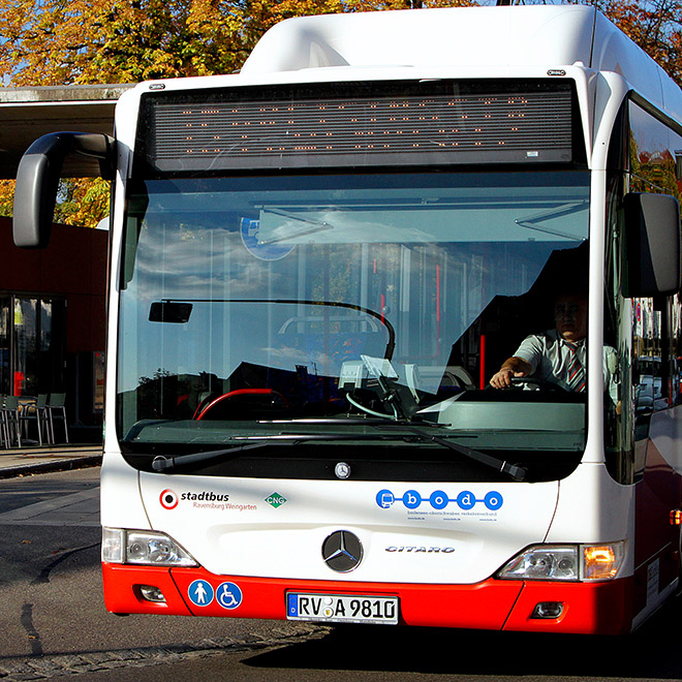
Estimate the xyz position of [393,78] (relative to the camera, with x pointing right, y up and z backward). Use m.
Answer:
(0.25, 1.25, -6.25)

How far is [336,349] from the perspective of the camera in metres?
6.08

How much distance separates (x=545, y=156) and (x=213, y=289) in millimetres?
1678

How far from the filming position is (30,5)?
90.7ft

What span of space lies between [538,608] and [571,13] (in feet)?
10.9

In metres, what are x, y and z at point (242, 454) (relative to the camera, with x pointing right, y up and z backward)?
(-0.45, -0.52, -6.09)

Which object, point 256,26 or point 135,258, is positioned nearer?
point 135,258

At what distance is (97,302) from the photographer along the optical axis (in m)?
26.9

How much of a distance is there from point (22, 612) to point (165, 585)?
8.50 ft

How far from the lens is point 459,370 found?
596cm

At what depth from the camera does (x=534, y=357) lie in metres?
5.95

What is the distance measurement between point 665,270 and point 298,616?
230cm

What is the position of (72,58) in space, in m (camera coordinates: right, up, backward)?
(-5.43, 5.73, -26.77)

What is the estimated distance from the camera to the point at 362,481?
19.6ft

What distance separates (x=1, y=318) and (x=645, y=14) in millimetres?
18124

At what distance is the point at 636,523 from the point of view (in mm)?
6191

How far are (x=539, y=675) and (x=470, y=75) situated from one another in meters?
2.97

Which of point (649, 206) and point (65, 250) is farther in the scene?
point (65, 250)

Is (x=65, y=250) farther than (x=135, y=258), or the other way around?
(x=65, y=250)

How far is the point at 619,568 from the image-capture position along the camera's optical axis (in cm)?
594

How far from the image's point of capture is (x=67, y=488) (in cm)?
1633
